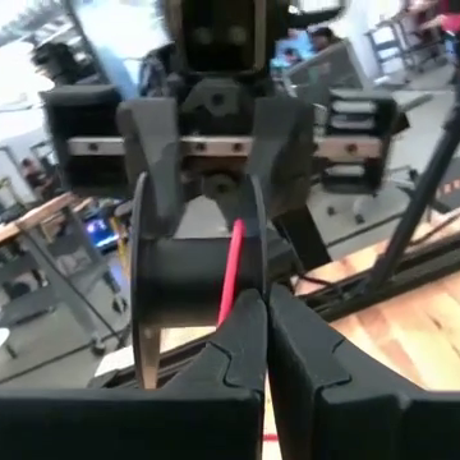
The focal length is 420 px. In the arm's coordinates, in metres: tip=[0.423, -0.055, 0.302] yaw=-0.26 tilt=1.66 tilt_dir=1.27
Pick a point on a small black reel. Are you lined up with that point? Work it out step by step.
Small black reel: pixel (188, 281)
Where the gripper would land, going straight down: below the picture
Error right in the picture ≈ -0.019 m
Error up in the picture ≈ 0.012 m
Picture right, in the arm's axes = (cos(yaw), sin(yaw)) = (cos(-0.26), sin(-0.26)) = (0.966, -0.257)
Picture up, in the arm's axes = (-sin(yaw), cos(yaw)) = (0.257, 0.966)
Move = error right × picture right + error up × picture up = -0.019 × (0.966, -0.257) + 0.012 × (0.257, 0.966) = (-0.015, 0.016) m
Target = tip + move = (0.423, -0.055) + (-0.015, 0.016) = (0.408, -0.039) m
Distance to move = √((-0.015)² + 0.016²) = 0.022 m
Lined up (within 0.02 m)? 0.022 ≥ 0.02, so no
